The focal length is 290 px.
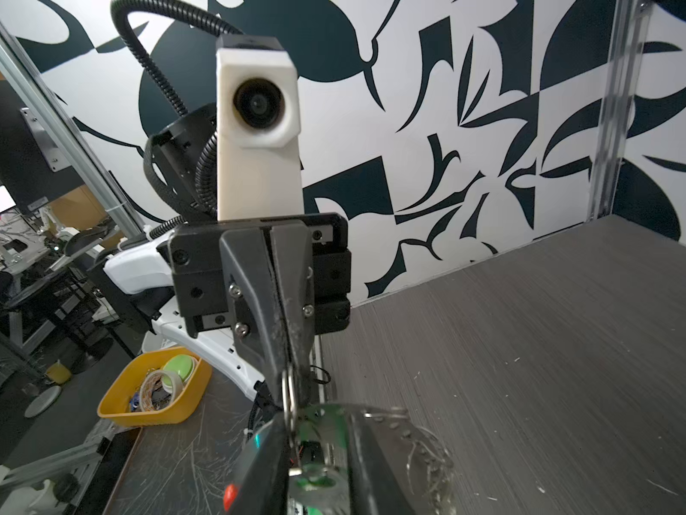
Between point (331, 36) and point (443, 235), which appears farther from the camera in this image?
point (443, 235)

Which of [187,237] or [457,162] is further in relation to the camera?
[457,162]

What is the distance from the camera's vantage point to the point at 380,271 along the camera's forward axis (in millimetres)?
774

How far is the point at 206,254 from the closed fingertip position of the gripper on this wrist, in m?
0.094

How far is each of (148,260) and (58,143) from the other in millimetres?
379

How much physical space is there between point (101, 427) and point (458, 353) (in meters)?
0.817

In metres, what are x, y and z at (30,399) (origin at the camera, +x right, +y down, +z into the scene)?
(-2.543, 1.084, 2.117)

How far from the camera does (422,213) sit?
2.333 feet

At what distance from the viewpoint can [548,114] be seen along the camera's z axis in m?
0.643

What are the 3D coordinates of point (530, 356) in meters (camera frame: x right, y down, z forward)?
(0.307, 0.154, 0.503)

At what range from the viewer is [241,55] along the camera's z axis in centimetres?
11.2

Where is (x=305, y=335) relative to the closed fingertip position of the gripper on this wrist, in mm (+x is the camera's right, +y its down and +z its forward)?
(-5, -25, 10)

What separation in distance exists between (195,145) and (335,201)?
1.557 ft

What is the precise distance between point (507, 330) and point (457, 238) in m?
0.267

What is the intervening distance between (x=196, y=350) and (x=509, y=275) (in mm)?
632

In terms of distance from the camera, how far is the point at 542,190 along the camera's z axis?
727 millimetres

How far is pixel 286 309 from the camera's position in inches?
4.29

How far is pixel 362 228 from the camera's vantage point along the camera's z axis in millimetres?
706

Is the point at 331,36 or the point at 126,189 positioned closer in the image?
the point at 331,36

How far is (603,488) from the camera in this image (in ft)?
1.181

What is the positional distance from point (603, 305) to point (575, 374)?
0.153 meters

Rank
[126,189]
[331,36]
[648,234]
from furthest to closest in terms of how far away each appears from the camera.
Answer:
1. [648,234]
2. [126,189]
3. [331,36]

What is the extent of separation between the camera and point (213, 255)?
0.144 metres

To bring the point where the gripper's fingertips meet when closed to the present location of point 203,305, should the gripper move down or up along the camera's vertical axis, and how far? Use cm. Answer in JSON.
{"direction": "up", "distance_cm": 2.6}

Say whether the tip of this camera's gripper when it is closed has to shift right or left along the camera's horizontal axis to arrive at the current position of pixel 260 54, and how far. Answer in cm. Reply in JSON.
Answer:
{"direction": "left", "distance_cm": 2.5}

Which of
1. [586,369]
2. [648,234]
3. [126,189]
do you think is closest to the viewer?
[586,369]

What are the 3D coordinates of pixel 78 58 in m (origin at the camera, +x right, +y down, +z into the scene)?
(-0.457, -0.322, 0.463)
